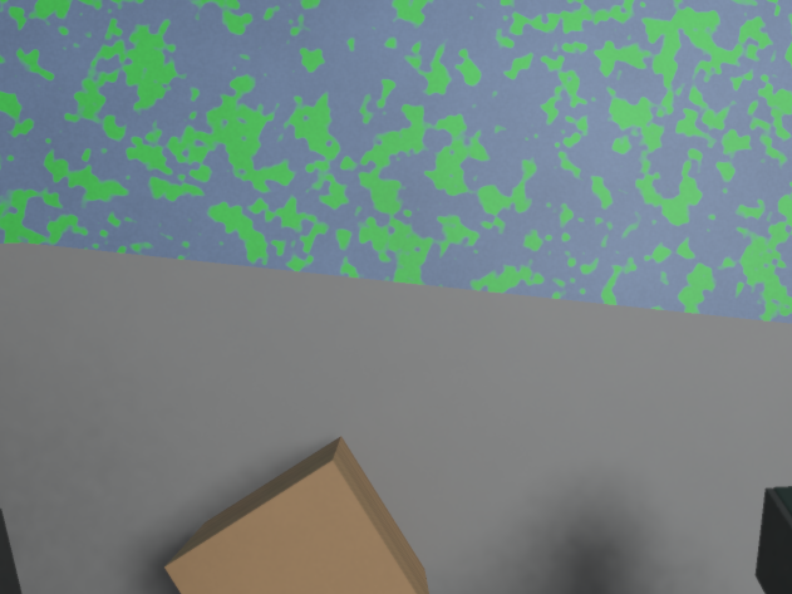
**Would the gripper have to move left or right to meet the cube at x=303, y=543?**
left

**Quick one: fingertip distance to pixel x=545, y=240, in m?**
0.070

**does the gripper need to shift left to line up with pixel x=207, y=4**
Yes.

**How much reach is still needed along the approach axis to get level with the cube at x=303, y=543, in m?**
0.008

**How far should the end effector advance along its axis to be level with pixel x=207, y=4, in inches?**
2.8

